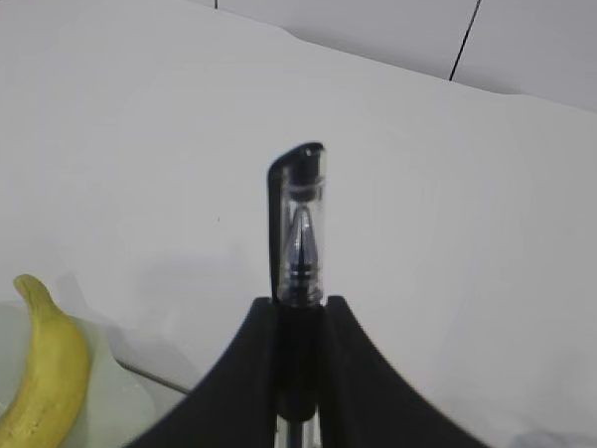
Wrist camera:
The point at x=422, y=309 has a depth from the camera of 43.7 cm.
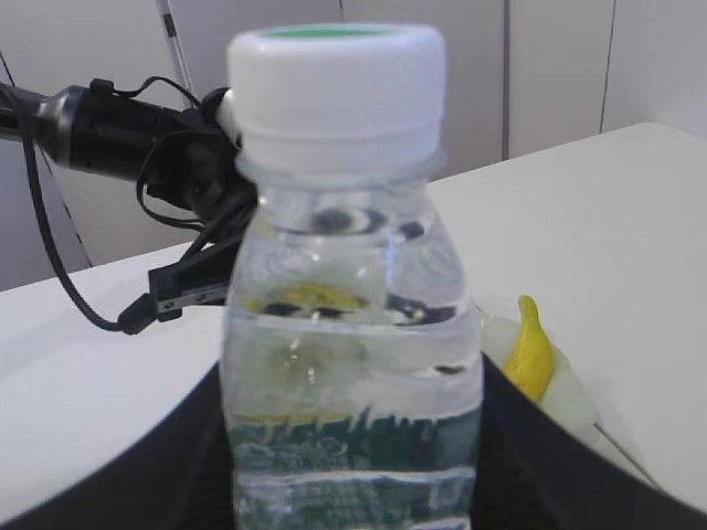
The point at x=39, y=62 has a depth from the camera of 110.4 cm.
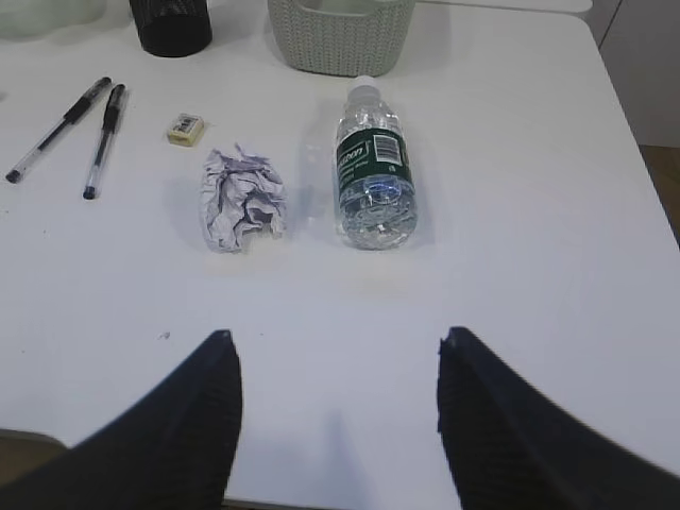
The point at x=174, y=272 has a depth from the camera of 39.9 cm.
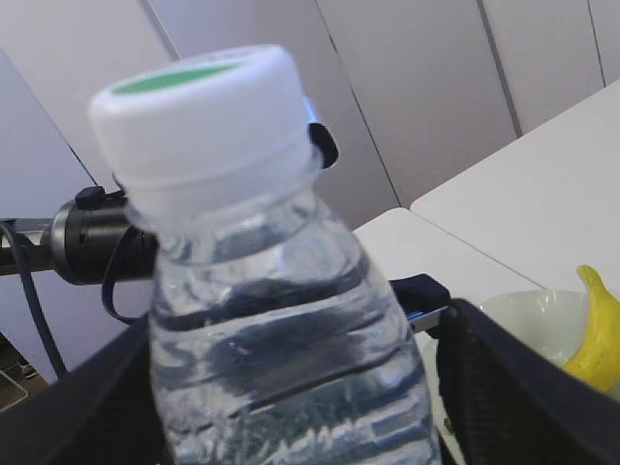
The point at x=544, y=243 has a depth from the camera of 64.7 cm.
